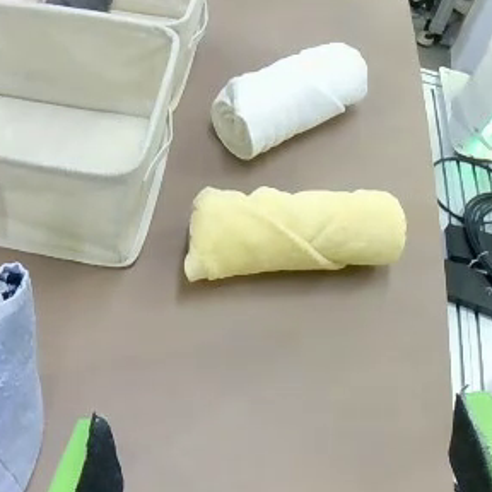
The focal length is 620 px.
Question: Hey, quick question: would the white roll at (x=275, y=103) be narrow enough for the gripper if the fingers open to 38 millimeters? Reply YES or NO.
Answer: NO

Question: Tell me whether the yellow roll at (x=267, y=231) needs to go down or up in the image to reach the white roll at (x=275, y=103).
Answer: up

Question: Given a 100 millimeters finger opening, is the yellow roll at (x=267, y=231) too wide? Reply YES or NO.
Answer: NO

